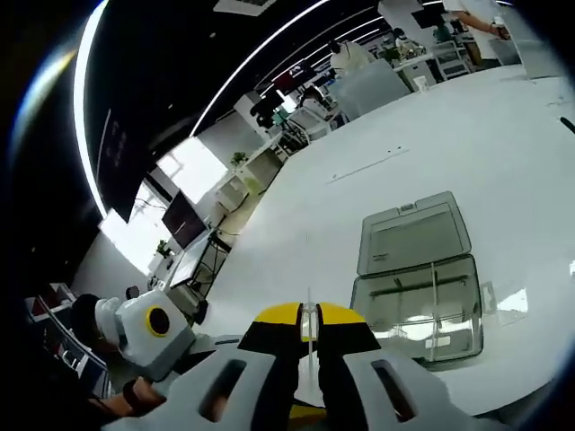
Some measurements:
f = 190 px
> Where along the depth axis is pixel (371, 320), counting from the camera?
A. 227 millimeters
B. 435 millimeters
A
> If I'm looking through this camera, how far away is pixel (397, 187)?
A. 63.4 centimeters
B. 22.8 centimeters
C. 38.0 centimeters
C
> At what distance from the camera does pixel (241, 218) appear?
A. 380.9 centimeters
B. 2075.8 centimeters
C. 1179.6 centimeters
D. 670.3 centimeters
A
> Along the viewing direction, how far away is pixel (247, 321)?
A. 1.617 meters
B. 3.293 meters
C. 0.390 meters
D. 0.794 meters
C
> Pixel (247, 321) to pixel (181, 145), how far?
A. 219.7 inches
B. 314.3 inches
A
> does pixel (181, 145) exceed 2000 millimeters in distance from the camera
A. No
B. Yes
B
